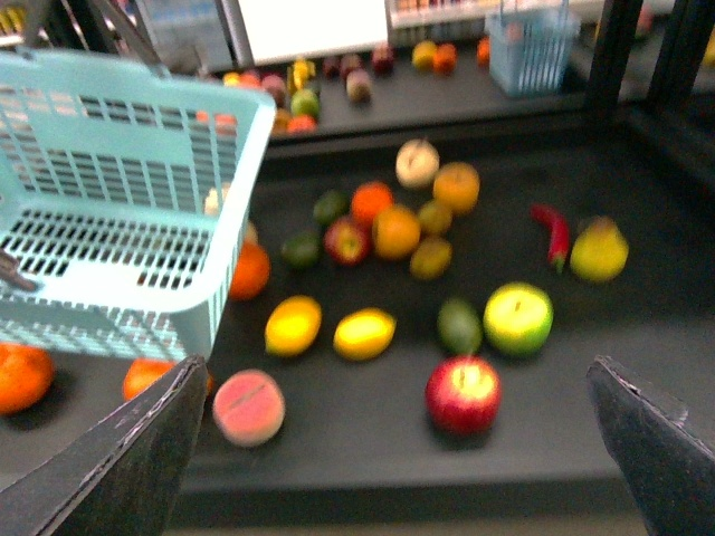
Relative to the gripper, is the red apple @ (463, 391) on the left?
nope
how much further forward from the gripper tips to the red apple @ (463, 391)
271 mm
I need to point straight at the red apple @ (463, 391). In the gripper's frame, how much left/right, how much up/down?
right 103 mm and down 275 mm
